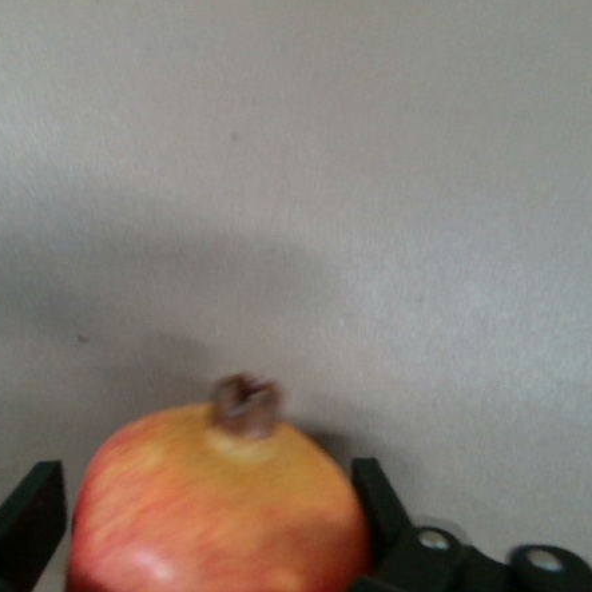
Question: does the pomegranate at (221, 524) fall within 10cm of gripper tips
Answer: yes

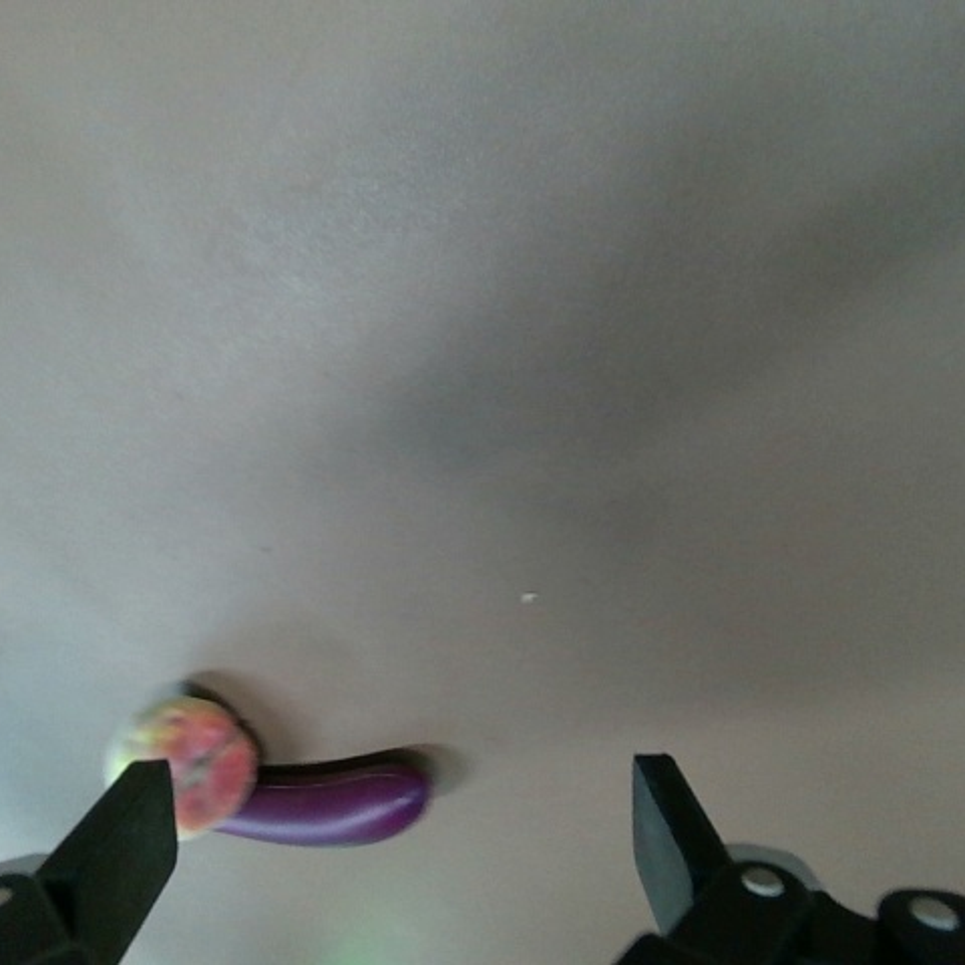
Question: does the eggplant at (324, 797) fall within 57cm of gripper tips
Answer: yes

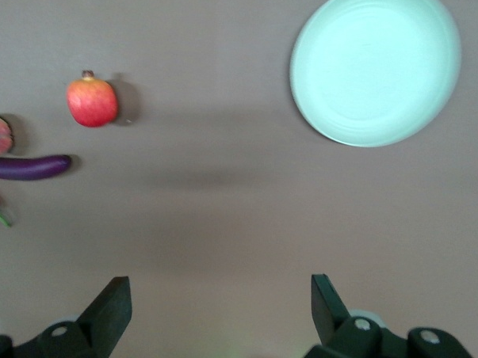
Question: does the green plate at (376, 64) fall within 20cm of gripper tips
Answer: no

